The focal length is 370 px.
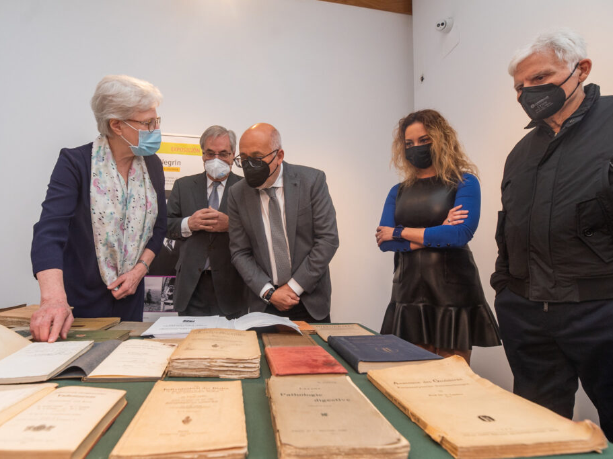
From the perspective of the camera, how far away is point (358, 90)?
378cm

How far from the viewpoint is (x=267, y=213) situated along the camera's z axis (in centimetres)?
206

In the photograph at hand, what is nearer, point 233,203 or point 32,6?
point 233,203

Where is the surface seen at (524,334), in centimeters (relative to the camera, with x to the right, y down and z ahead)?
(90, 43, 153)

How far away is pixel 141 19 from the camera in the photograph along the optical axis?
3362 mm

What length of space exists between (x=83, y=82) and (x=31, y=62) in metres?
0.43

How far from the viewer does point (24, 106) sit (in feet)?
10.2

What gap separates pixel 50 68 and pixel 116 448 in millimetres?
3695

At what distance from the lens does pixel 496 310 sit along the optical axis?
5.50 ft

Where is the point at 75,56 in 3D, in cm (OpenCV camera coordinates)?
(-201, -152, 322)

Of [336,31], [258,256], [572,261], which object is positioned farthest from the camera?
[336,31]

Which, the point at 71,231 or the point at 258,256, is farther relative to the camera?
the point at 258,256

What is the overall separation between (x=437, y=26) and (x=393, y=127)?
96cm

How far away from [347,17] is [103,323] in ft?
12.2

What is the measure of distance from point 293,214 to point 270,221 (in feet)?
0.44

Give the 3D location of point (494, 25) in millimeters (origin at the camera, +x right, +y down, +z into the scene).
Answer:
(1371, -1495, 2709)

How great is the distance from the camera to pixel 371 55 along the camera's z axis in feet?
12.6

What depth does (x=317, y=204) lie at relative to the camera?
206 cm

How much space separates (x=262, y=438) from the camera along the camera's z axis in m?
0.61

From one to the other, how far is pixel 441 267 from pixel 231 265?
1239 millimetres

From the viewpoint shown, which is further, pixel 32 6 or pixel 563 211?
pixel 32 6

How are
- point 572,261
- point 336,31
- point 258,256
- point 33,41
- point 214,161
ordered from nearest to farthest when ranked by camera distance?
point 572,261
point 258,256
point 214,161
point 33,41
point 336,31

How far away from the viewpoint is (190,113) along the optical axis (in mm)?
3417
